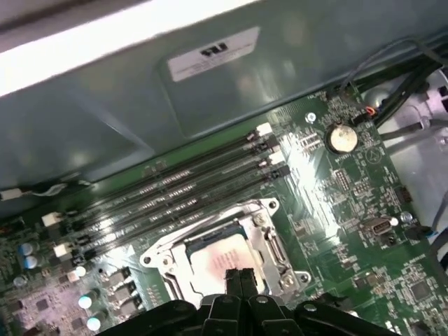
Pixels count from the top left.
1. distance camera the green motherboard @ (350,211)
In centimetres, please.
20.0 cm
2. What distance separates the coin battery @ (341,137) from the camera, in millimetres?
198 mm
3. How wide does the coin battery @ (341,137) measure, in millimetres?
23 mm
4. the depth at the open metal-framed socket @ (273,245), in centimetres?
18.8 cm
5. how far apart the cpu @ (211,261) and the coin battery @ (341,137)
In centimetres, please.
12.6 cm
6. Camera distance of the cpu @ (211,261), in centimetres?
18.4 cm
